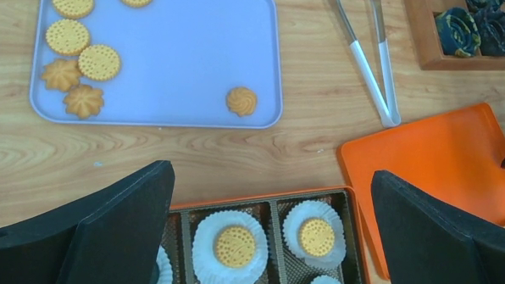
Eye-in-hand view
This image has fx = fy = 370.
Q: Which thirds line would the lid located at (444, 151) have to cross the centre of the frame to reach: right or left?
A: left
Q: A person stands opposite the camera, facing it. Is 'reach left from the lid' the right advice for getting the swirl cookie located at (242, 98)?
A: no
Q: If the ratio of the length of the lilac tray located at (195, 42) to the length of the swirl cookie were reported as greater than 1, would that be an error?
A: no
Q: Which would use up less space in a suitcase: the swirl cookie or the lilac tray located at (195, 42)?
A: the swirl cookie
